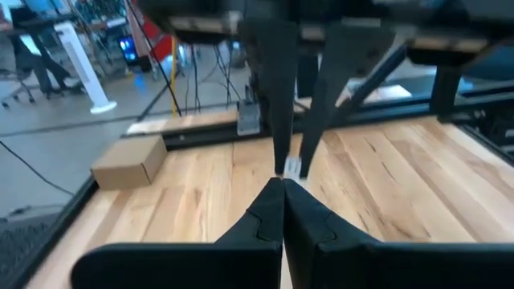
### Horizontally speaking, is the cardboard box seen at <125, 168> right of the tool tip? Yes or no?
no

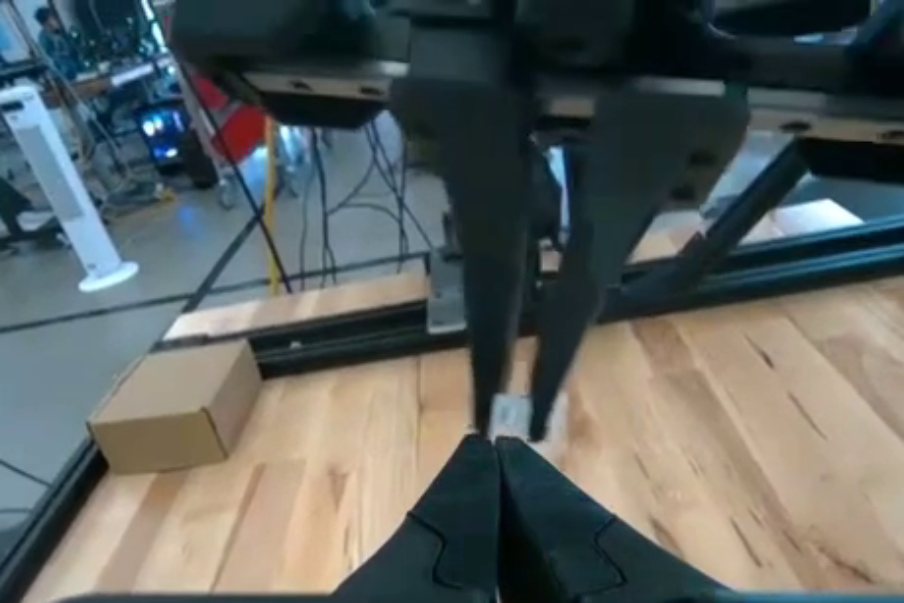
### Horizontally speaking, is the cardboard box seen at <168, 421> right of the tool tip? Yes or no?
no

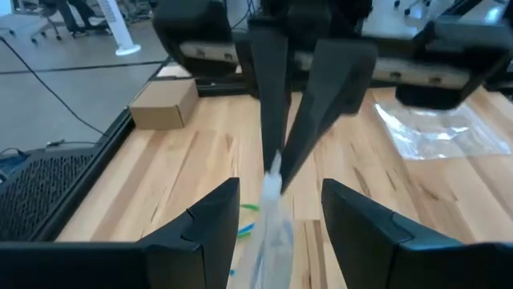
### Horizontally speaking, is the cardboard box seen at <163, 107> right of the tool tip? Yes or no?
no

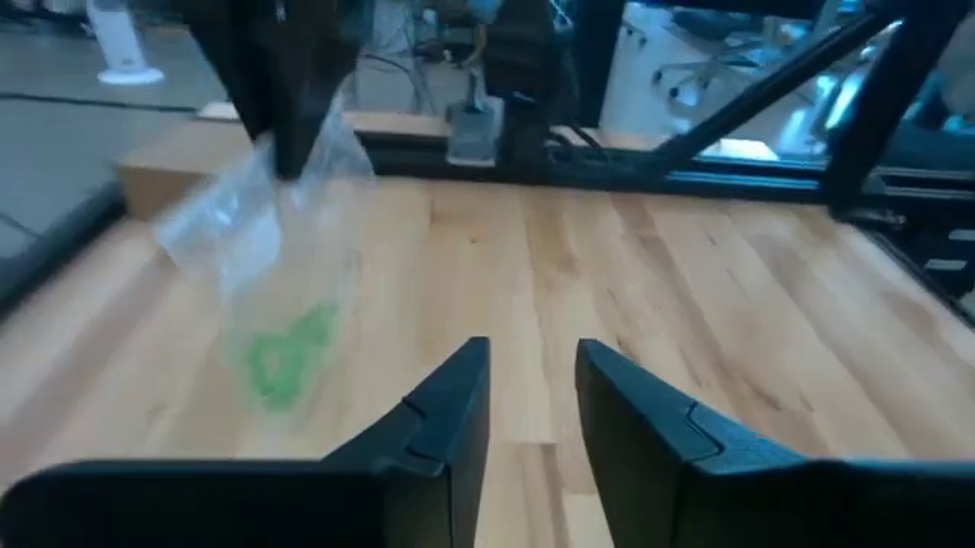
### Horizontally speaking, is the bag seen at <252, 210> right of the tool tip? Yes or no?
no

